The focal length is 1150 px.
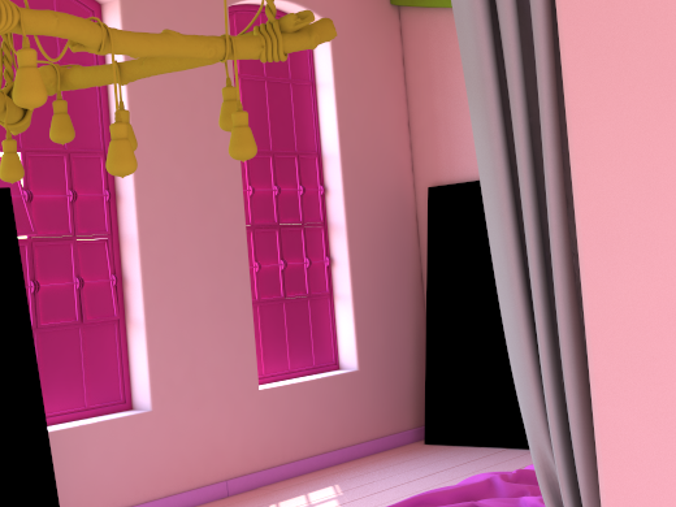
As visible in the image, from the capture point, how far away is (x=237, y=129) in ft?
13.2

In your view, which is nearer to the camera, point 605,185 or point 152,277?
point 605,185

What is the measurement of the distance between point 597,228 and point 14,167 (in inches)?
101

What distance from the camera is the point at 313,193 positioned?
9602 millimetres

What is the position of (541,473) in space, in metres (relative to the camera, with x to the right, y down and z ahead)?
(0.53, 0.58, 3.09)

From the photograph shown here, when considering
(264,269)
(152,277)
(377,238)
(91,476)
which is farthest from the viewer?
(377,238)

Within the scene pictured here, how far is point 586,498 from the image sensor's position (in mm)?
2944

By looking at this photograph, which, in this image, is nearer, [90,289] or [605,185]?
[605,185]

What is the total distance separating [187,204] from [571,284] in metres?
5.44

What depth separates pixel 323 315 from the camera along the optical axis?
9595 millimetres

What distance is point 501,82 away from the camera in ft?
10.6

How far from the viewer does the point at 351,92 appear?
32.0ft

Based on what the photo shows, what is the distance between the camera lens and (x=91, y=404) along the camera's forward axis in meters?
7.59

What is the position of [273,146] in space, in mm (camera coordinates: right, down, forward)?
(-520, -863, 9250)

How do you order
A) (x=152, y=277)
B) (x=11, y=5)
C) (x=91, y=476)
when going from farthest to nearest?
(x=152, y=277), (x=91, y=476), (x=11, y=5)

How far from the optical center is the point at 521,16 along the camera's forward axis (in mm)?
3164

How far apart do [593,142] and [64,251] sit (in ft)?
17.2

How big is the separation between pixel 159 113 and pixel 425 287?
134 inches

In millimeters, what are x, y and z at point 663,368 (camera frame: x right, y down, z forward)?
(751, 266, 2758)

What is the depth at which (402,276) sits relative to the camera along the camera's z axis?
1015 cm

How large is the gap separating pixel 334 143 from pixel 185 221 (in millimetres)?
1962

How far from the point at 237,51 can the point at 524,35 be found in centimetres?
126

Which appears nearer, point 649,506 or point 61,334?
point 649,506
